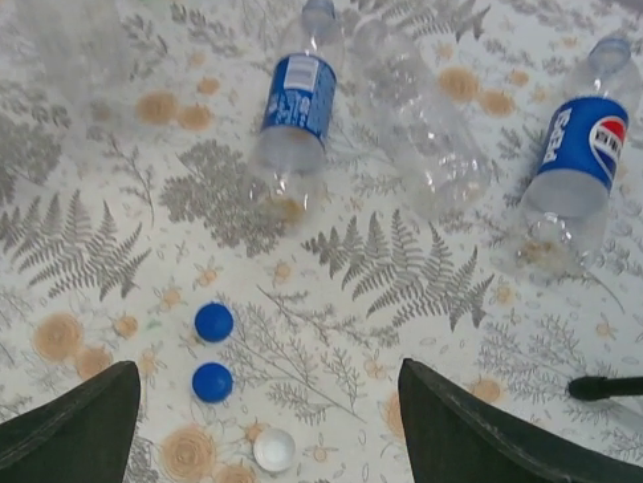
**Question:** If a scanner read this picture from top to bottom, which of the blue cap near <212, 384> or the bottle near <283, 181> would get scanned first?
**Answer:** the bottle

**Question:** In the camera image, does the blue cap near <212, 384> fail to be on the gripper's right?
**Answer:** yes

